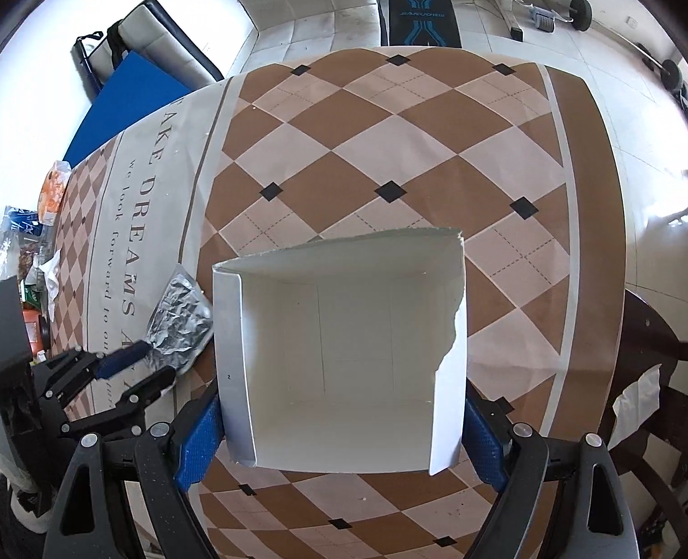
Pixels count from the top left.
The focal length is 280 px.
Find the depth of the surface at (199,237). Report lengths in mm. roughly 211mm
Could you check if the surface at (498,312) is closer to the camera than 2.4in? no
